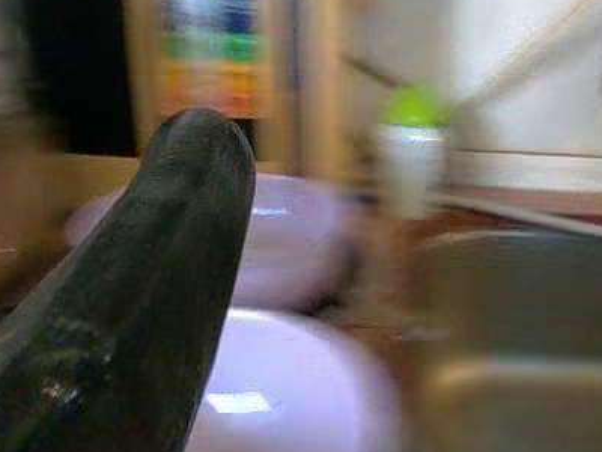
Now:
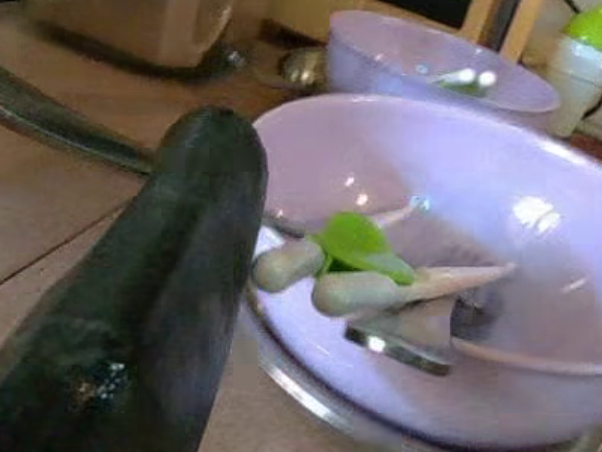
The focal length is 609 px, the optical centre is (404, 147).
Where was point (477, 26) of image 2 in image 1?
[273, 154]
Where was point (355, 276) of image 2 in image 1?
out of view
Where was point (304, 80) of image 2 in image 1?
hidden
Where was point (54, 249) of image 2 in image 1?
out of view
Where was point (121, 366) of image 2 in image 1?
on the gripper
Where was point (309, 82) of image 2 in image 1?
hidden
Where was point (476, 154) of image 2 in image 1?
hidden
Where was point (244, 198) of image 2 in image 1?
on the gripper
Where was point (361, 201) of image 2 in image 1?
hidden
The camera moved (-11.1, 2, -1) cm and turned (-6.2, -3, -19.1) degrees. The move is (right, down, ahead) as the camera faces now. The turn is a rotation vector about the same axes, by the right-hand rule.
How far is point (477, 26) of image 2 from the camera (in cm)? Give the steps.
Same point in image 1: (273, 154)
Lens distortion: small
Corrected for the turn = (273, 154) rotated by (6.2, 3, 19.1) degrees = (320, 51)
Parallax in x = 320 − 477 = -157 px
Pixels from centre = 320 − 404 = -84 px
Depth = (focal length × move right − pixels from centre × move ahead) / parallax = (609 × (-11.1) − (-84) × (-1)) / (-157) = (-6759.9 − 84) / (-157) = -6843.9 / (-157) = 43.6 cm
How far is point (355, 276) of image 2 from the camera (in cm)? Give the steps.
Same point in image 1: out of view, so can't triangulate
Estimated depth ≈ 12.2 cm
